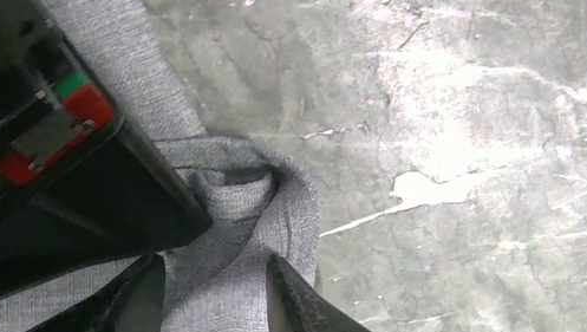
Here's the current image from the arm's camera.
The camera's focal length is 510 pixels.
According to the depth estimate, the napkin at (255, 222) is 171mm from the camera.
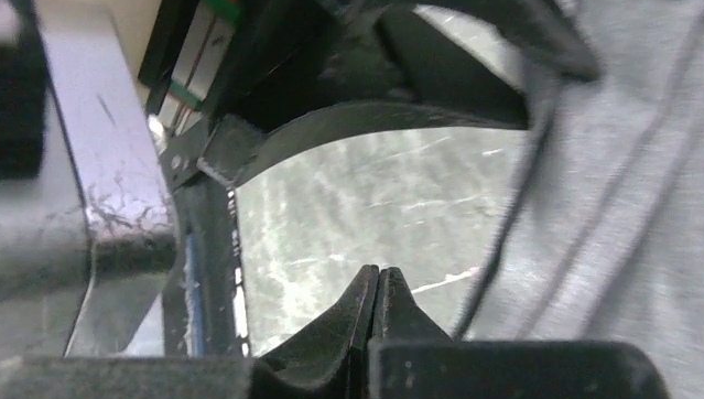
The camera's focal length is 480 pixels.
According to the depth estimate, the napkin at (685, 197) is 141mm from the camera.
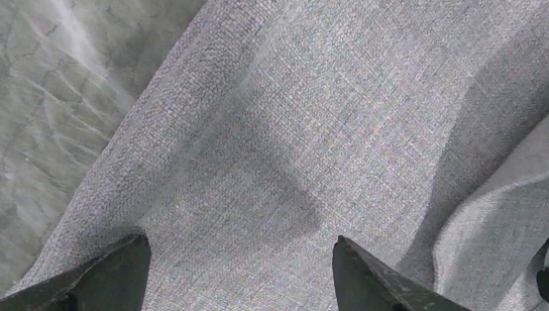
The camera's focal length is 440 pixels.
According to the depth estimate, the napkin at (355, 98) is 152mm from the camera.
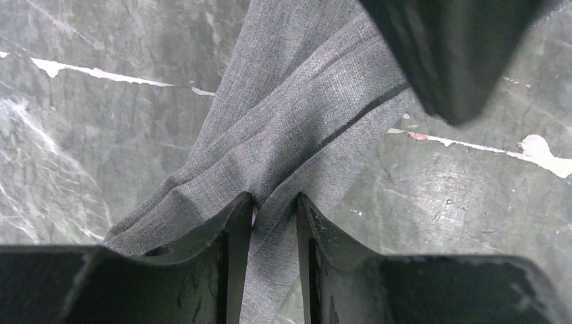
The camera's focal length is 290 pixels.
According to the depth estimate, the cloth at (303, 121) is 137mm from the camera.
